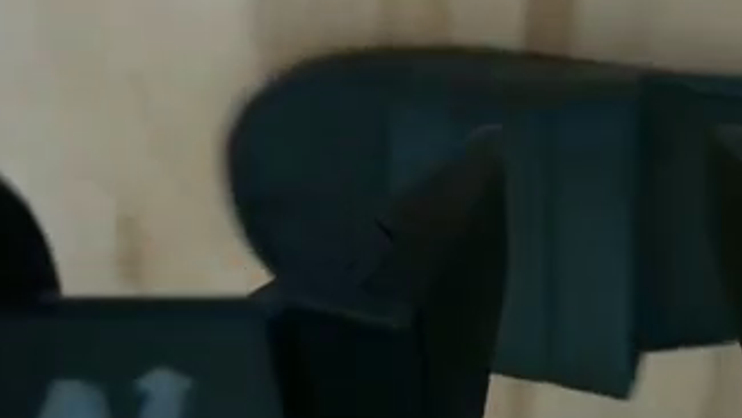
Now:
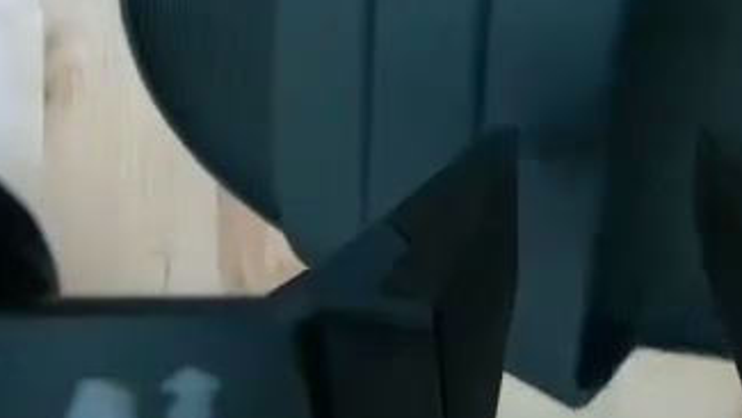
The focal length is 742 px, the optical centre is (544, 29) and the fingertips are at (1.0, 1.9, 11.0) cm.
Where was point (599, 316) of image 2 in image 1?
[639, 327]
